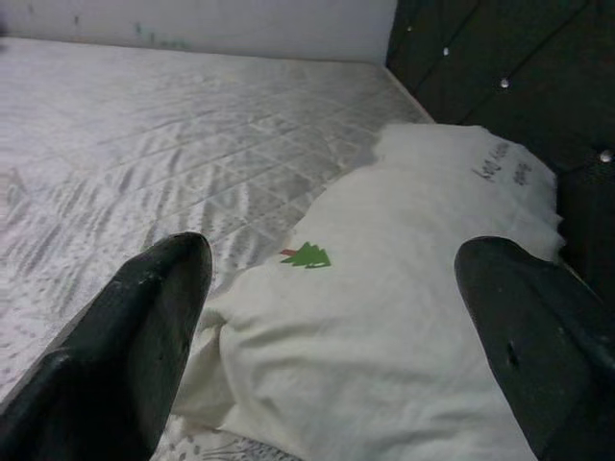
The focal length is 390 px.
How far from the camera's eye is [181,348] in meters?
0.09

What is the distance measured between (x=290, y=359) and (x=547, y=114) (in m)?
0.62

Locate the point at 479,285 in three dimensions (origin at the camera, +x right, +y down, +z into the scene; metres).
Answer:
(0.040, 0.013, 0.092)

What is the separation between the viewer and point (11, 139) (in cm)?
76.1

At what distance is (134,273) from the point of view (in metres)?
0.07

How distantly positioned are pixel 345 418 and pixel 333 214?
0.21m

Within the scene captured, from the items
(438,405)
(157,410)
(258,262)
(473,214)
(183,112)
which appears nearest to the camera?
(157,410)

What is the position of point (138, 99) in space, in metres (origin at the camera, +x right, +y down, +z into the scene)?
(-0.428, -0.328, 0.967)

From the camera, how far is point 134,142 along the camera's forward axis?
796mm

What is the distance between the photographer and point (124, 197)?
65.3 centimetres

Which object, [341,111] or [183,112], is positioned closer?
[183,112]

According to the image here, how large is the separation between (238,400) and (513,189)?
403 mm

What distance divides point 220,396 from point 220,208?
1.138 ft

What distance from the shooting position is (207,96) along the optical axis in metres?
1.02

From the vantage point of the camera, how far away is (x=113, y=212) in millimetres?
619

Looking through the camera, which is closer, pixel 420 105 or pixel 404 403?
pixel 404 403

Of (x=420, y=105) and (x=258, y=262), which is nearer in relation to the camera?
(x=258, y=262)

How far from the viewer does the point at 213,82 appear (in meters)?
1.11

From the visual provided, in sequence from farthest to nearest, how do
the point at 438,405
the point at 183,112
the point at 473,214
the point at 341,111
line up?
1. the point at 341,111
2. the point at 183,112
3. the point at 473,214
4. the point at 438,405

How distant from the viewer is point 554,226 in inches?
19.24

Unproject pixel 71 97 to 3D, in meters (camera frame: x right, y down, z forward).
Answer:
(-0.578, -0.323, 0.938)

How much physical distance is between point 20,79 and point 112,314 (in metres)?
1.23
